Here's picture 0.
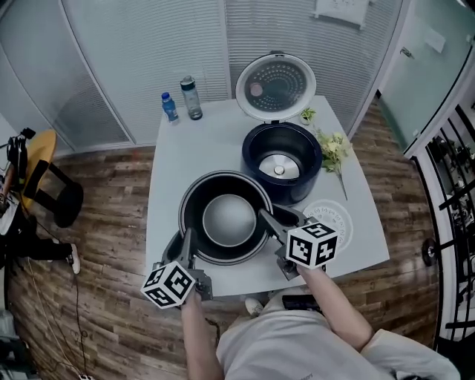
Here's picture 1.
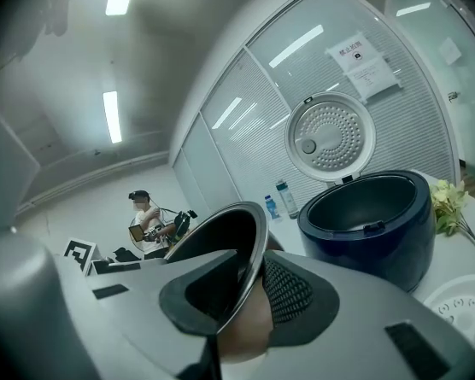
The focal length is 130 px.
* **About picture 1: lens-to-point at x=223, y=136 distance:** 1.60 m
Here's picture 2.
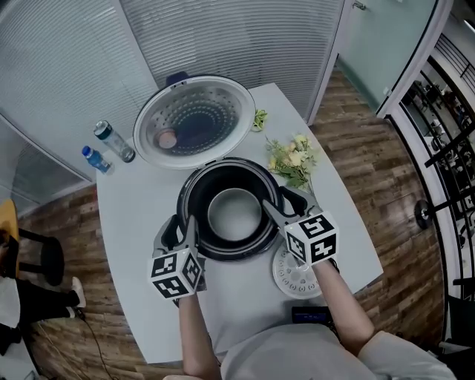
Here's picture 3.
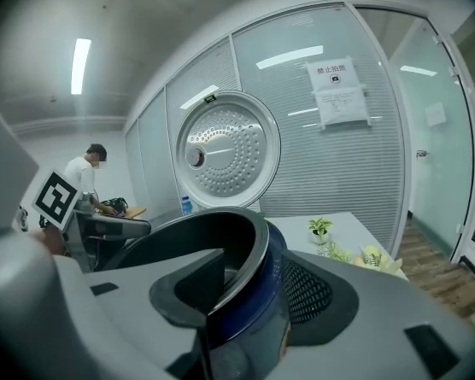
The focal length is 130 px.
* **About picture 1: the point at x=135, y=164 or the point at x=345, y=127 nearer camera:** the point at x=345, y=127
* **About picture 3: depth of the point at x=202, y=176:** 0.31 m
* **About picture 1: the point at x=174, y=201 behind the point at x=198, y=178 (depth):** 0.83 m
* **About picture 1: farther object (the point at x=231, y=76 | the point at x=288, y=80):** the point at x=231, y=76
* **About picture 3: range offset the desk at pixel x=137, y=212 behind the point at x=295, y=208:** 0.68 m
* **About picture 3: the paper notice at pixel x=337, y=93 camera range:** 0.55 m
